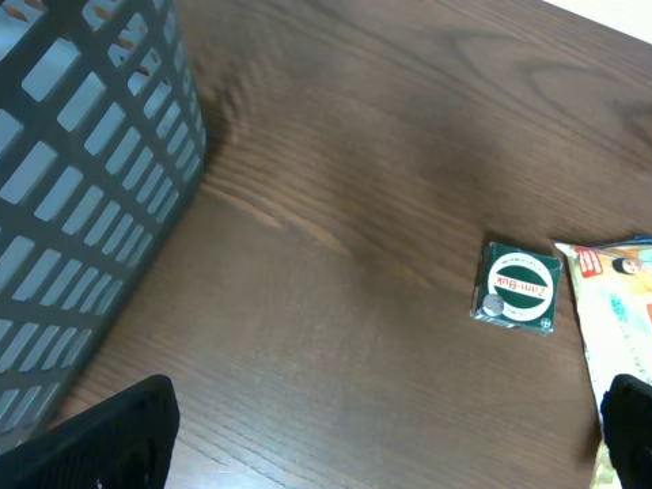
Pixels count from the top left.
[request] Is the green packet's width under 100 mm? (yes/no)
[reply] yes
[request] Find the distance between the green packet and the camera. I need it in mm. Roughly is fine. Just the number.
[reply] 359
